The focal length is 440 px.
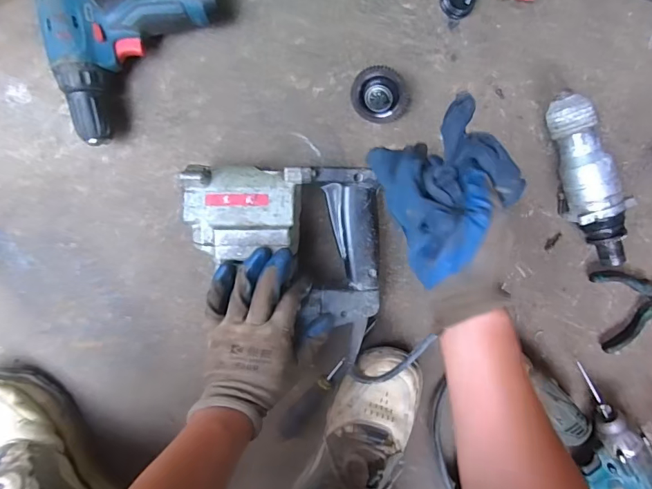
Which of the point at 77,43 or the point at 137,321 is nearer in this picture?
the point at 77,43

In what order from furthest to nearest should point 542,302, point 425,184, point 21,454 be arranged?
point 542,302
point 21,454
point 425,184

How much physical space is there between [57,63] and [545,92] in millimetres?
553

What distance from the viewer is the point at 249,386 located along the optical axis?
17.27 inches

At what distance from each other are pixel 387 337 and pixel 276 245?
204 millimetres

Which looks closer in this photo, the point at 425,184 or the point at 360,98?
the point at 425,184

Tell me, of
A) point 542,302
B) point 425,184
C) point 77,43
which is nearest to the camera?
point 425,184

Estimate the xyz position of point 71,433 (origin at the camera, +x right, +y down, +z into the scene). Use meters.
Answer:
(-0.297, 0.222, 0.548)

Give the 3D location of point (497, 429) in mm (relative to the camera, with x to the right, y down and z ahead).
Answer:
(129, 138, 319)

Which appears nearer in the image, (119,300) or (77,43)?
(77,43)

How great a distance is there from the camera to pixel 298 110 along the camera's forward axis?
51.9 centimetres

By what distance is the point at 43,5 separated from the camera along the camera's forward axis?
443 mm

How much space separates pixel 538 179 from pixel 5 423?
68.2cm

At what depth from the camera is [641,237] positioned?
1.856 feet

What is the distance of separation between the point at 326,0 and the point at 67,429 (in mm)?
588

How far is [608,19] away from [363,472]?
629mm

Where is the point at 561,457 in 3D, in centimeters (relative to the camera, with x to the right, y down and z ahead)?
(16.7, 15.0, 29.9)

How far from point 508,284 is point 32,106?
1.988ft

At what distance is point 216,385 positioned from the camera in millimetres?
442

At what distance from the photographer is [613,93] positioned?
53.8cm

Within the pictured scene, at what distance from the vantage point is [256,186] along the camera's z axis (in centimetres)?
45.4

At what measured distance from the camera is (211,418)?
40.2cm

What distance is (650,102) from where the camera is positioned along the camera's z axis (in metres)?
0.54
